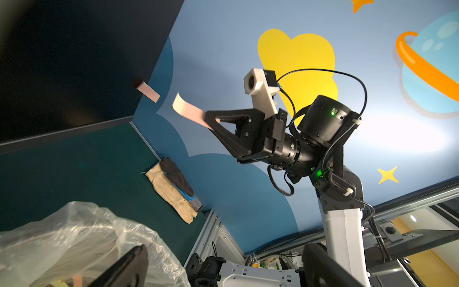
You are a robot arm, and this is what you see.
Looking down the gripper's axis, how far ahead of the tips is the pale pink paper sticky note located at (185, 109)? Answer: To be level with the pale pink paper sticky note located at (185, 109), the gripper must still advance 0.16 metres.
Determine the left-right offset of the pale pink paper sticky note located at (185, 109) from the fingertips. Answer: Measured left/right from the fingertips, the pale pink paper sticky note located at (185, 109) sits 0.06 metres left.
